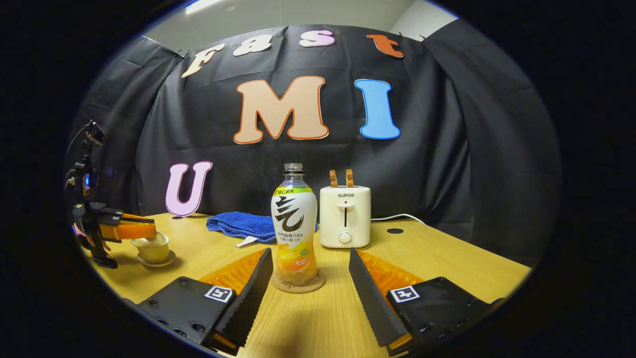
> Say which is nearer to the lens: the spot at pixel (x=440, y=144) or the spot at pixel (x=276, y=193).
the spot at pixel (x=276, y=193)
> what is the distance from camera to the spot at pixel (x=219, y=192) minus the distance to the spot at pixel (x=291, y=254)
approx. 470 mm
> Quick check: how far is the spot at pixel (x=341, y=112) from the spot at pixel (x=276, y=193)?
approx. 526 mm
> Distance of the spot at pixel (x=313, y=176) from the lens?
approx. 649 mm
